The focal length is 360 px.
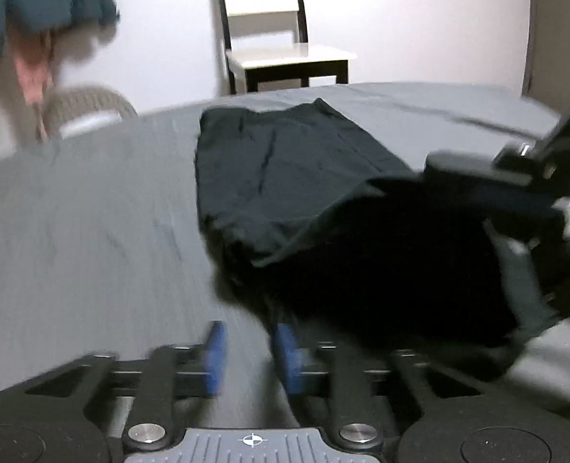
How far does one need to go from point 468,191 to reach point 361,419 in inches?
3.57

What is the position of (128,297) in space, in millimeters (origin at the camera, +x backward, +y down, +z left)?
(-206, 41, 97)

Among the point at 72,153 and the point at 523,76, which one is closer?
the point at 72,153

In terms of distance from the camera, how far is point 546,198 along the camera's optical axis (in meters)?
0.11

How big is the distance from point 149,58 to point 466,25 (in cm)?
168.9

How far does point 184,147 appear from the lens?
376 millimetres

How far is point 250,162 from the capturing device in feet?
1.06

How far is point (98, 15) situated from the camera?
104.5 cm

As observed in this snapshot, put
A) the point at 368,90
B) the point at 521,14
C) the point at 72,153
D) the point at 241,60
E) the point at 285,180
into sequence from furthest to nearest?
the point at 521,14, the point at 241,60, the point at 368,90, the point at 72,153, the point at 285,180

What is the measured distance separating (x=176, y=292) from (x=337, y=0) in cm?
164.0

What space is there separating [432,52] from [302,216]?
1901 mm

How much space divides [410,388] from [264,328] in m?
0.12

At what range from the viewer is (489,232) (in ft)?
0.43

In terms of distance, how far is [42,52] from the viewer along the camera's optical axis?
95.4 centimetres

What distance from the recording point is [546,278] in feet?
0.40

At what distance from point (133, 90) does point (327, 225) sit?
1.55m

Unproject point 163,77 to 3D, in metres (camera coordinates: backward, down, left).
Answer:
(-1.408, -0.679, 0.517)

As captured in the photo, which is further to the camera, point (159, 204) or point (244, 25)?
point (244, 25)

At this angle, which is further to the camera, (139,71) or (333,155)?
(139,71)

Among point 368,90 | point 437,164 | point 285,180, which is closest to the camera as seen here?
point 437,164

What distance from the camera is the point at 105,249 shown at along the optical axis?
0.804 ft

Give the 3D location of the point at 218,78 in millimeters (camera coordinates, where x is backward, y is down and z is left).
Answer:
(-1491, -683, 286)

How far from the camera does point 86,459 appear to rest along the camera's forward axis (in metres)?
0.05
